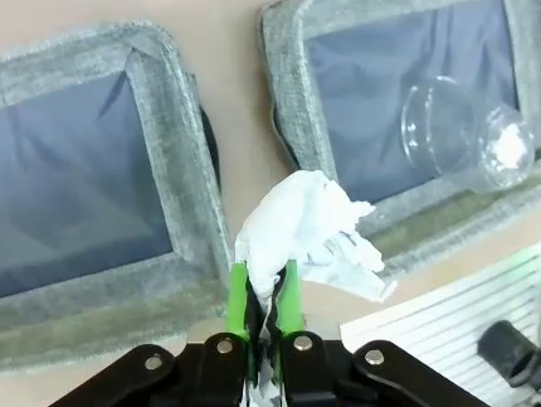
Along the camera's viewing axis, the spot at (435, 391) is 9 centimetres out.
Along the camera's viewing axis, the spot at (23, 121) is 31 centimetres out.
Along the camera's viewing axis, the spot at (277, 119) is 33 centimetres out.
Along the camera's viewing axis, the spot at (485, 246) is 46 centimetres out.
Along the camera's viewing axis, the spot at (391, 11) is 35 centimetres out.
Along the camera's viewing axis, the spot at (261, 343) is 13 centimetres out.
